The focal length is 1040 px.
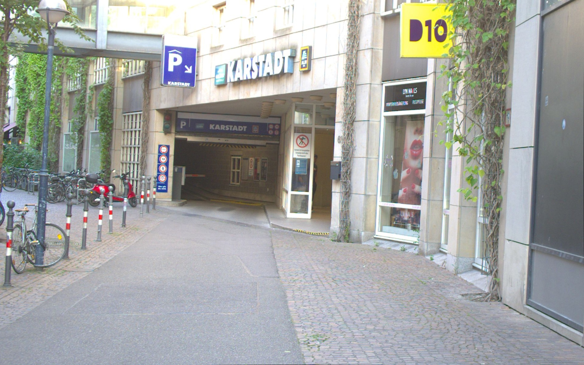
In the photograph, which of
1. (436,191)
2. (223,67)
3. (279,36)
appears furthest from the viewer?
(223,67)

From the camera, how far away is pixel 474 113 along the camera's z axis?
1532 cm

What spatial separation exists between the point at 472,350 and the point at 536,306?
218cm

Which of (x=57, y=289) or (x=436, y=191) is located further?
(x=436, y=191)

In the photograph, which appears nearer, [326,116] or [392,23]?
[392,23]

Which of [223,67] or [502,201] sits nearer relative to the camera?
[502,201]

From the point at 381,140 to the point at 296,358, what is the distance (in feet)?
43.3

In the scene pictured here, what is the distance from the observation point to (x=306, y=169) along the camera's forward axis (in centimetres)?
2804

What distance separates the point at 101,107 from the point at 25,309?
111ft

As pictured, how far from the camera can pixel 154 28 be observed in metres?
32.2

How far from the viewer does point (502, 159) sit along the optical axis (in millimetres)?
12375

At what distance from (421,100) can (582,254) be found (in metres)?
11.0

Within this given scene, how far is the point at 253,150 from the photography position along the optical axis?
41.4m

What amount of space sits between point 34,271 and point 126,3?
19.6 meters

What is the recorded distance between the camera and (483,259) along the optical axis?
1528 centimetres

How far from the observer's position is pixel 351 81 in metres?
22.2

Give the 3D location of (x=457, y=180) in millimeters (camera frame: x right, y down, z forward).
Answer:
(2897, 35, 18064)

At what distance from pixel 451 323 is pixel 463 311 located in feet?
3.15

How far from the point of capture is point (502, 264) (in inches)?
486

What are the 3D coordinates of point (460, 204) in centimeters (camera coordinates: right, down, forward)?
(259, 38, 1589)

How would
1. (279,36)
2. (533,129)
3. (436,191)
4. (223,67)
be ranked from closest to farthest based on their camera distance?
(533,129), (436,191), (279,36), (223,67)

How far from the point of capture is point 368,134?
21.3 meters

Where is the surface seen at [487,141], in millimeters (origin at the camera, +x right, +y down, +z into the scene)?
(2356, -437, 12453)
